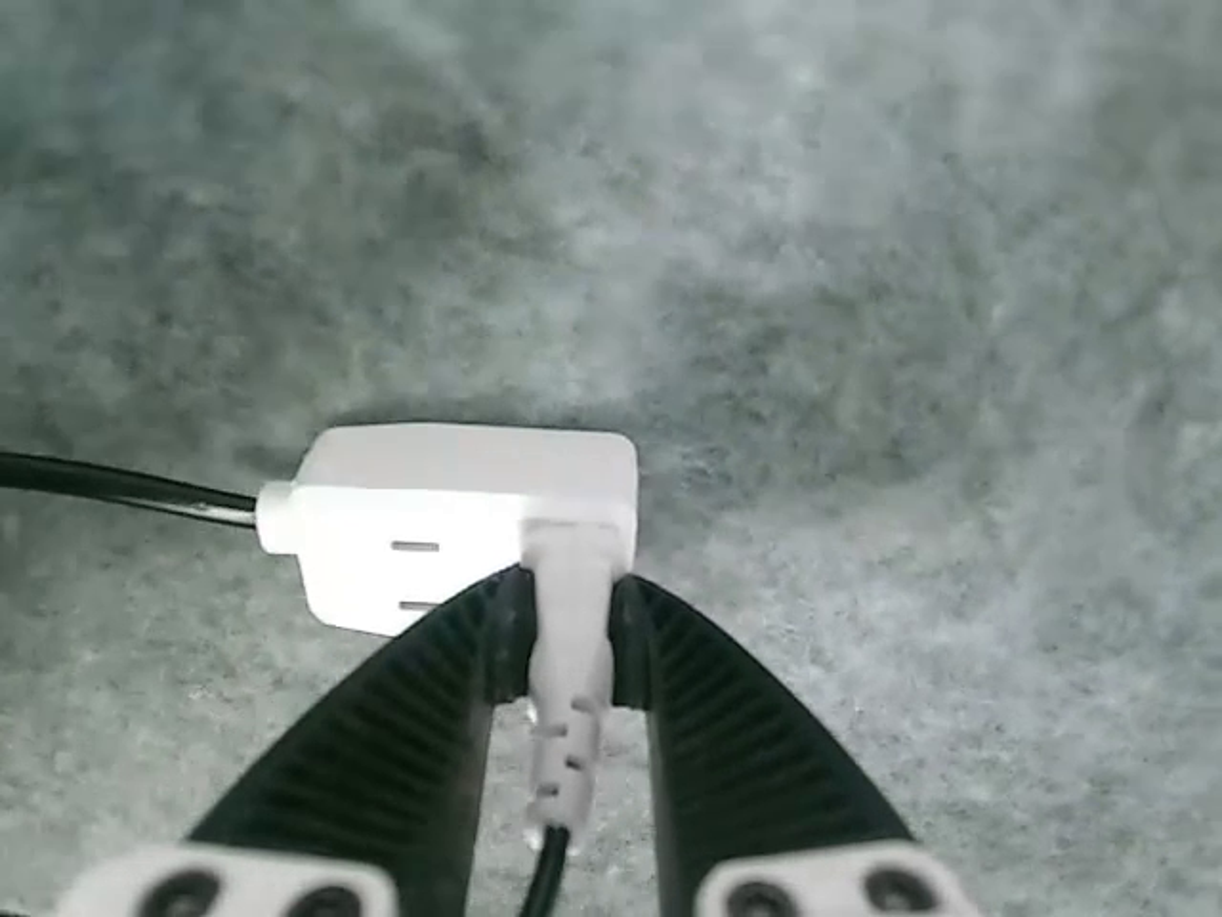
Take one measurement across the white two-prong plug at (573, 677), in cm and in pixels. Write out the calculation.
Actual size: about 1.1 cm
Opposite edges: (529, 677), (610, 677)
Size in pixels = 610 - 529 = 81 px
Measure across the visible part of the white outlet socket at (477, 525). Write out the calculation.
Actual size: about 6.0 cm
Opposite edges: (260, 536), (636, 517)
Size in pixels = sqrt((636 - 260)^2 + (536 - 517)^2) = 376 px
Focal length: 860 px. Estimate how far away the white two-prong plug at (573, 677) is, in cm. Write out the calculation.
Distance = focal length * actual size / size in pixels = 860 * 1.1 / 81 = 11.7 cm
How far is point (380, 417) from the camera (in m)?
0.133
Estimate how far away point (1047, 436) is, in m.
0.129
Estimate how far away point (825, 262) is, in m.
0.116
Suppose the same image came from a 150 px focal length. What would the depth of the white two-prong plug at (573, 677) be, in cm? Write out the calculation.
Distance = focal length * actual size / size in pixels = 150 * 1.1 / 81 = 2.0 cm
